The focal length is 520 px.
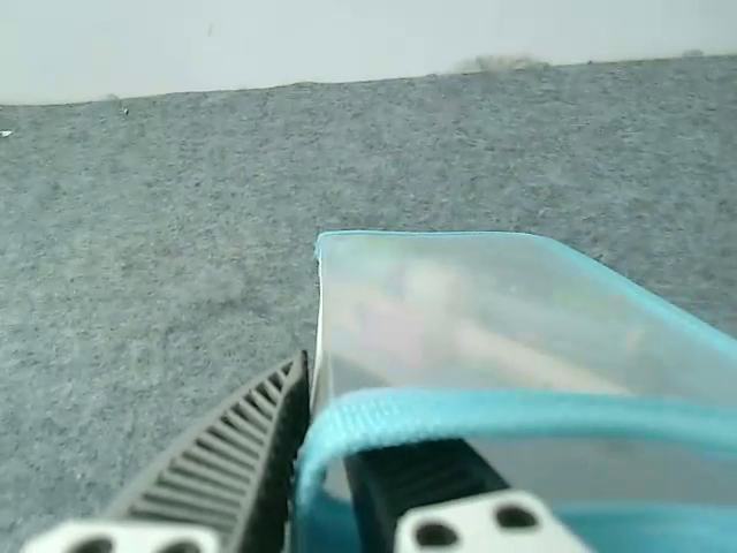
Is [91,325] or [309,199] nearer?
[91,325]

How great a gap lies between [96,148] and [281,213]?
0.195m

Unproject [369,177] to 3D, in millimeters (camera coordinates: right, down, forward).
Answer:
(2, -72, 374)

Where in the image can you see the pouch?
(496, 334)

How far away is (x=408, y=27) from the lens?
43.8 centimetres

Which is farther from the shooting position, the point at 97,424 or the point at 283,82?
the point at 283,82

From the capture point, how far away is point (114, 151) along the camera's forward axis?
0.429 m

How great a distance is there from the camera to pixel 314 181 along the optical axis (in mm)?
377

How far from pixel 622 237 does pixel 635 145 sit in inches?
4.03

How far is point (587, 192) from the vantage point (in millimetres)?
339

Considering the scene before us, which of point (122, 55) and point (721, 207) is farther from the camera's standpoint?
point (122, 55)

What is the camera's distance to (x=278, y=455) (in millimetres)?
95

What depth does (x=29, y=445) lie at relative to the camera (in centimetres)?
25.0

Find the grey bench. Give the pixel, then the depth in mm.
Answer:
[138, 230], 356 mm

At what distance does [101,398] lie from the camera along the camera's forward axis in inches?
10.41

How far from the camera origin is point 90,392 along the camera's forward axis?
26.8 cm

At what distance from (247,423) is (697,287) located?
0.262 metres

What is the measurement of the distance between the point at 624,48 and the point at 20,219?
1.625 feet

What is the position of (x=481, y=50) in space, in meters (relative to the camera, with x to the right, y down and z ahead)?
(0.099, -0.196, 0.448)
